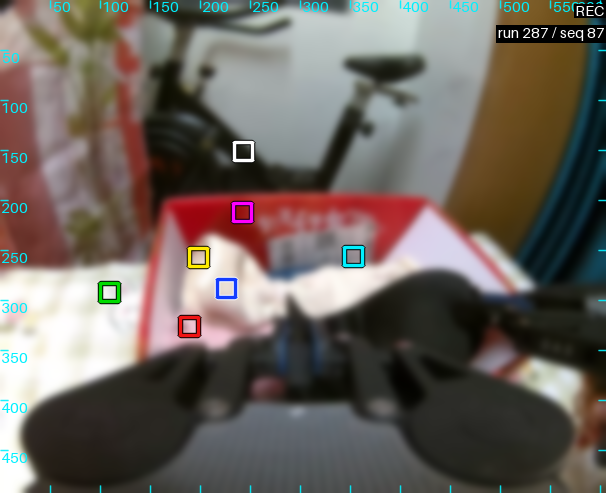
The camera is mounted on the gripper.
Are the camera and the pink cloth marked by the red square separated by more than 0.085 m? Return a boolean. true
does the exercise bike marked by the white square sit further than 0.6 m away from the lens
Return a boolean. true
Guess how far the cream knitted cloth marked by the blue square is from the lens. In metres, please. 0.184
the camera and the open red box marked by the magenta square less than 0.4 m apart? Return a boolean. true
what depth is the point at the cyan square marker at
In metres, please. 0.350
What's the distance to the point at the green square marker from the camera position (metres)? 0.306
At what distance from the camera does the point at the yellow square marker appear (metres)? 0.213
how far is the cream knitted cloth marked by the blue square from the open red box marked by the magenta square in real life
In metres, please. 0.113
